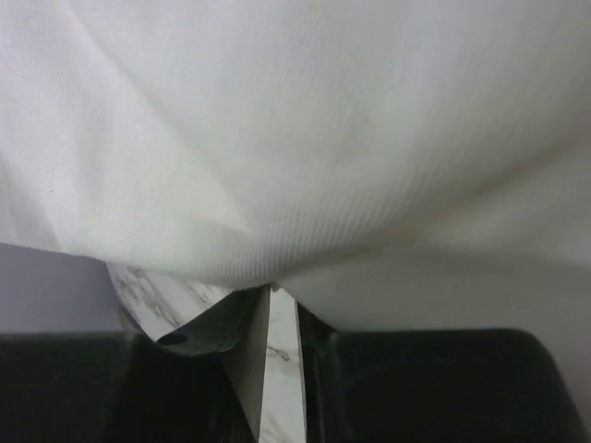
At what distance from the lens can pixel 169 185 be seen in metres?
0.096

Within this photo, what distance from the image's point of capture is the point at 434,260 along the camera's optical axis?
3.57 inches

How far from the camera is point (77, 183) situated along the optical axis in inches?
4.17

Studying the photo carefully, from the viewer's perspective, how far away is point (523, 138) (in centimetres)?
6.9

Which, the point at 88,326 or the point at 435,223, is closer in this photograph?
the point at 435,223

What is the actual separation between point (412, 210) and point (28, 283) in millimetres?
627

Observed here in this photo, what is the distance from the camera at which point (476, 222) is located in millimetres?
82

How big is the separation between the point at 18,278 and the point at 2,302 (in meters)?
0.039

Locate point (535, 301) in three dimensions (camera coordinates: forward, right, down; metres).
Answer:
(0.081, 0.054, 0.018)

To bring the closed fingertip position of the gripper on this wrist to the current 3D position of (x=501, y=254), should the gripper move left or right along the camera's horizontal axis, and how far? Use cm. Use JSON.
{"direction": "right", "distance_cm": 5.3}

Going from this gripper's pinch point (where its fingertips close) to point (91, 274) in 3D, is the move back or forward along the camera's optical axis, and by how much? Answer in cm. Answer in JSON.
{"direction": "forward", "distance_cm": 43.6}

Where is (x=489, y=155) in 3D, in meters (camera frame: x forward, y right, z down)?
(0.072, 0.038, -0.014)

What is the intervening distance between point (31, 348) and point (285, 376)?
18.4 centimetres

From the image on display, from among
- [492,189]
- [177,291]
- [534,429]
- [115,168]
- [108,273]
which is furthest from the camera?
[108,273]

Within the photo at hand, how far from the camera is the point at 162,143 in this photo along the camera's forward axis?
0.094 m

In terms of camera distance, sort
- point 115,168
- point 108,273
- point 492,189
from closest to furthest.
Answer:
point 492,189 < point 115,168 < point 108,273

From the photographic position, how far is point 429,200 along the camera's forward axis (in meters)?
0.078

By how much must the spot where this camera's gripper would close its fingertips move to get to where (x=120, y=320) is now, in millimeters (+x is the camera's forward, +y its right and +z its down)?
(488, -308, 153)

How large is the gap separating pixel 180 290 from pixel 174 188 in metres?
0.224

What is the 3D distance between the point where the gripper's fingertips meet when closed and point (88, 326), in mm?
593

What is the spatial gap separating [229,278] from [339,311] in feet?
0.100

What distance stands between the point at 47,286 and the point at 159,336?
254 millimetres

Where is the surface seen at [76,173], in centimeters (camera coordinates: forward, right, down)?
(10.6, -6.5, -1.5)

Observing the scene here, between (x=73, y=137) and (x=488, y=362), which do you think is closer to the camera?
(x=488, y=362)

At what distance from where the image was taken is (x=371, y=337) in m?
0.035

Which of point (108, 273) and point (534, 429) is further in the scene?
point (108, 273)

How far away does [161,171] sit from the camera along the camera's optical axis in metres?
0.096
